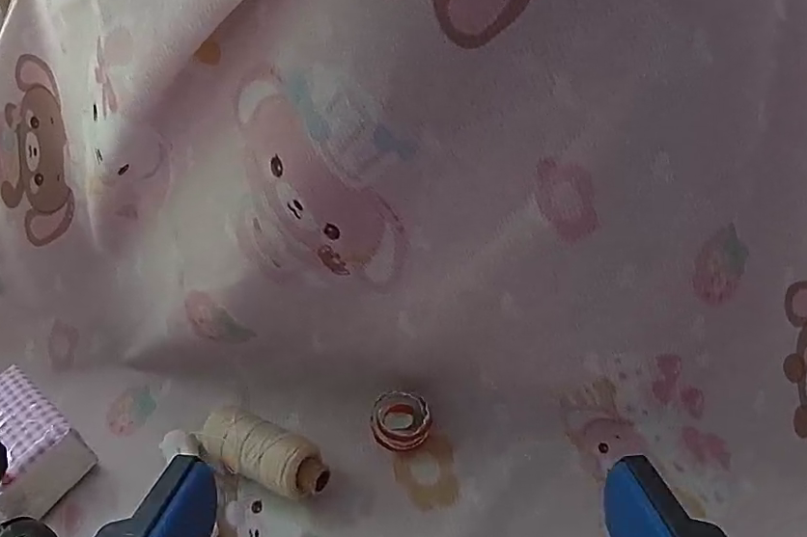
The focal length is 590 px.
* **width across the roll at (403, 421):** 0.024 m
* **lens-to-spool at (264, 450) distance:** 0.211 m
* **measured distance the roll at (403, 421) to the spool at (264, 450):** 0.057 m
